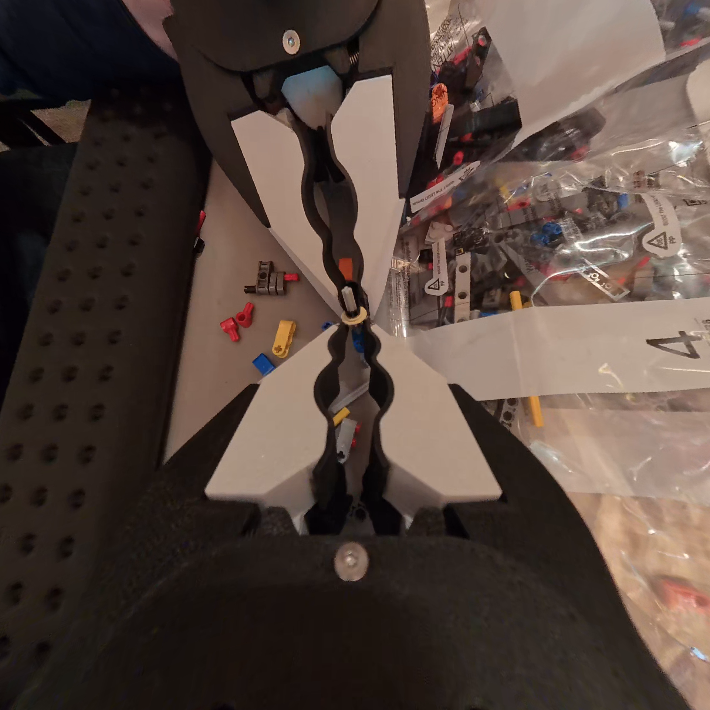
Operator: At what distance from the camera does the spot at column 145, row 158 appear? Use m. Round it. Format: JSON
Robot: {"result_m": 0.21}
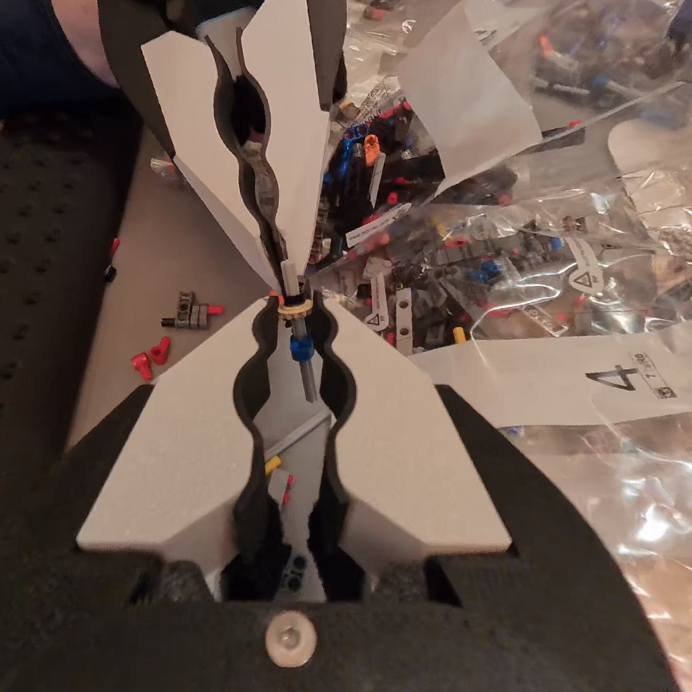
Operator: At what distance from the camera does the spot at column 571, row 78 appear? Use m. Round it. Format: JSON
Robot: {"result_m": 0.33}
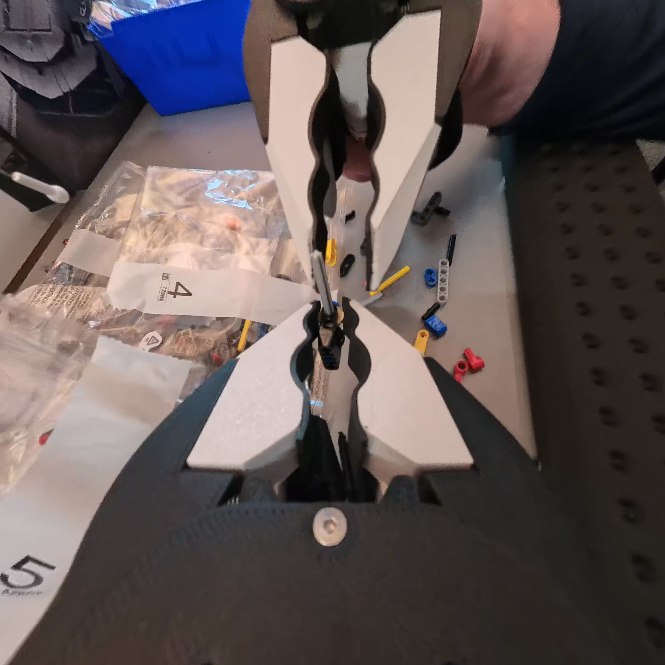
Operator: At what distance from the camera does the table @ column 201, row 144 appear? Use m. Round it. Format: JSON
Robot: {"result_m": 0.37}
